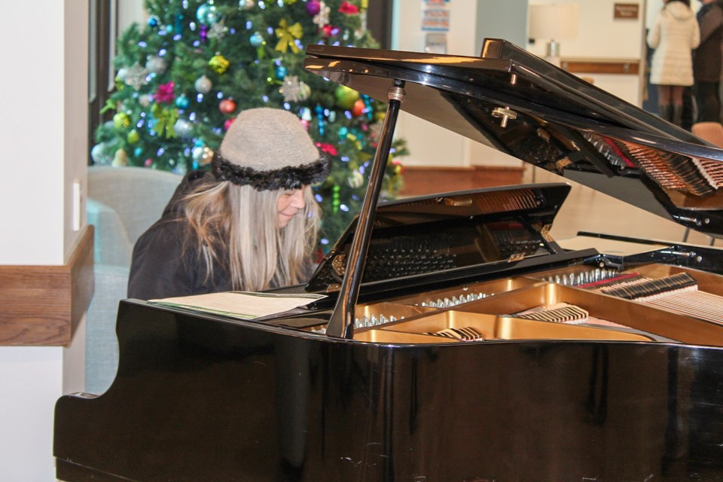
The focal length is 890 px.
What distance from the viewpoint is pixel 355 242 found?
64.6 inches

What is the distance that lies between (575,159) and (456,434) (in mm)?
832

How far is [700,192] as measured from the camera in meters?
2.01

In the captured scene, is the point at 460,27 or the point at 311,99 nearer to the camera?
the point at 311,99

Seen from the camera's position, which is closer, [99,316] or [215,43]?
[99,316]

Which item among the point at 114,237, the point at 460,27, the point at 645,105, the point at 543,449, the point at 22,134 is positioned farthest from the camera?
the point at 645,105

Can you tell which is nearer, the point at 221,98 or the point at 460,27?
the point at 221,98

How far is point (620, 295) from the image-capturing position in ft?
7.56

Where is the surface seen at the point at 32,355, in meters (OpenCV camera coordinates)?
(-0.75, 0.26, 2.03)

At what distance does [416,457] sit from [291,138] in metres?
1.03

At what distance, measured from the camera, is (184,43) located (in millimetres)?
4367

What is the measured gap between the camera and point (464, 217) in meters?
2.28

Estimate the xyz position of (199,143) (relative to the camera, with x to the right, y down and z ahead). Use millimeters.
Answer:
(-778, -470, 4281)

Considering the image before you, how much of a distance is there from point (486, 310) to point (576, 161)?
419 millimetres

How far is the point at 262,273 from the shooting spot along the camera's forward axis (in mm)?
2393

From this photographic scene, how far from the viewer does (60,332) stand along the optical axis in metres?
1.99

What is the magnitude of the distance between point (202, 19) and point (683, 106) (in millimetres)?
6417

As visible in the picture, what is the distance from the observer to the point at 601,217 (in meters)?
7.50

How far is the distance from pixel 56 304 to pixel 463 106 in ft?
3.27

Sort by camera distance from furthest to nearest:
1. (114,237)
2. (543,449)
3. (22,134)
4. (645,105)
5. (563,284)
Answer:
1. (645,105)
2. (114,237)
3. (563,284)
4. (22,134)
5. (543,449)

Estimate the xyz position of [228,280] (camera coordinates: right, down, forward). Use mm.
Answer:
(-358, 106, 2393)

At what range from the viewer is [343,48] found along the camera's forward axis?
1.58 meters

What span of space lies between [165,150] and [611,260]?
2690 millimetres
